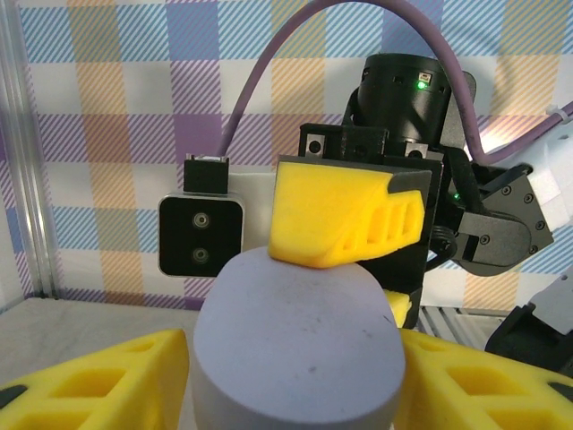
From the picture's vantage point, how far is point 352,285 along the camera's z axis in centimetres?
8.4

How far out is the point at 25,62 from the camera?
2.060ft

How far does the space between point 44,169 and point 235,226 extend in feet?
2.22

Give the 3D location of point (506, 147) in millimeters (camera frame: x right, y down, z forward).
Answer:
(165, -51, 256)

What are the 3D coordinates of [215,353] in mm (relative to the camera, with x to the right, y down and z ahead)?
(-12, 26, 66)

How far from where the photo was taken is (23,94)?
0.63m

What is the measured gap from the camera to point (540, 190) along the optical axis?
224 millimetres

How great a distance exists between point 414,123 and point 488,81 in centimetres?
45.0

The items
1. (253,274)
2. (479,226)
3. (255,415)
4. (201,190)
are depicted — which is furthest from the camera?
(479,226)

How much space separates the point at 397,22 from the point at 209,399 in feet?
2.02

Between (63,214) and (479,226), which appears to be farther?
(63,214)

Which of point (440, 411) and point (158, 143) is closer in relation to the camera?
point (440, 411)

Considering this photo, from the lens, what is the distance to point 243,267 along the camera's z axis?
8.8 cm

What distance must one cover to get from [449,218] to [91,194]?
0.66m

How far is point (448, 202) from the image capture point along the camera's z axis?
8.63 inches

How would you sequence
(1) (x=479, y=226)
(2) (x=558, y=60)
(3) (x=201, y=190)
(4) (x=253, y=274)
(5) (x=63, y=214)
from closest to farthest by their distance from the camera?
(4) (x=253, y=274)
(3) (x=201, y=190)
(1) (x=479, y=226)
(2) (x=558, y=60)
(5) (x=63, y=214)

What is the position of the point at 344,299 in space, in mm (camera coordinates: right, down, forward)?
(14, 19, 79)

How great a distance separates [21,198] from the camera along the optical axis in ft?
2.17

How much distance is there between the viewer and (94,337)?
0.54 metres

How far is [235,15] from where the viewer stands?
568 millimetres

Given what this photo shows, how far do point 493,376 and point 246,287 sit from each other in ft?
0.17

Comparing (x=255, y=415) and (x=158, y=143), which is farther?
(x=158, y=143)

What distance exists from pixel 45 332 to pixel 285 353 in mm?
632
